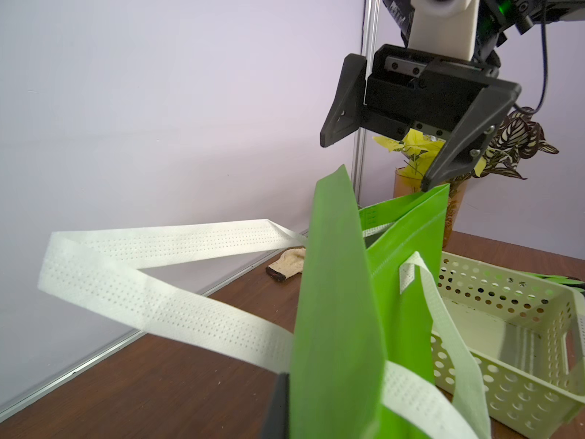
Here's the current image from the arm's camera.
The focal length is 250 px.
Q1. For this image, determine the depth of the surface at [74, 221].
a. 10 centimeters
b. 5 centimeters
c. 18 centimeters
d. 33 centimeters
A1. d. 33 centimeters

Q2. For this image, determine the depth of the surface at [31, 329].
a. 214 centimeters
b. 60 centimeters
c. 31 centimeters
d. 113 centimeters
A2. c. 31 centimeters

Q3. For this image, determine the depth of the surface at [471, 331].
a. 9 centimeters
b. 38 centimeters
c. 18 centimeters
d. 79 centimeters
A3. b. 38 centimeters

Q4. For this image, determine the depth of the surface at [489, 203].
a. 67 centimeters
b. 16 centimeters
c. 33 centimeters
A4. a. 67 centimeters

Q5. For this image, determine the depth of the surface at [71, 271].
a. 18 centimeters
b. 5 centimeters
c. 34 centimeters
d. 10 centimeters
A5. d. 10 centimeters

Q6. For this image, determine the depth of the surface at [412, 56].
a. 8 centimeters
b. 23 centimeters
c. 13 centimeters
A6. b. 23 centimeters

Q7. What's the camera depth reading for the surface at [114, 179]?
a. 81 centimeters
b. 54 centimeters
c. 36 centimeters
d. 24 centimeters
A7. c. 36 centimeters

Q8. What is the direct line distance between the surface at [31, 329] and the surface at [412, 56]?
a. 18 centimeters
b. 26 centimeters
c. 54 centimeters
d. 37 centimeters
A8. c. 54 centimeters

